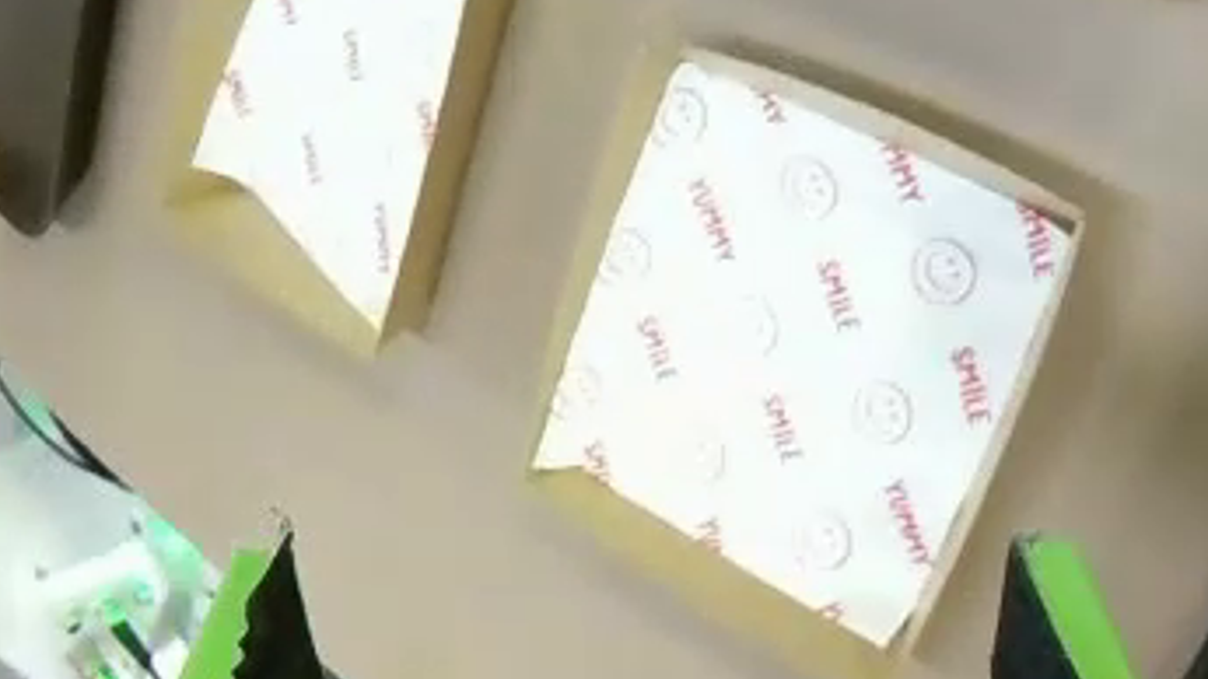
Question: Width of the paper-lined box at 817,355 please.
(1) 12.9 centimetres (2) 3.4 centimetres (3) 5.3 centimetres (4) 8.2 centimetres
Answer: 1

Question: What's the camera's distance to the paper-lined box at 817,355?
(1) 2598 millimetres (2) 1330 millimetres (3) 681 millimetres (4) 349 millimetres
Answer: 4

